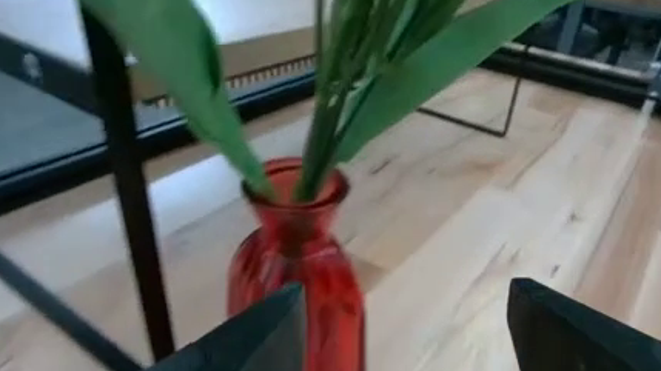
depth order pixel 50,223 vs the red vase - farther - pixel 50,223
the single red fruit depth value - not in frame
Distance (pixel 159,10, pixel 375,111) - 71 mm
farther object (pixel 436,368 | pixel 345,345) - pixel 436,368
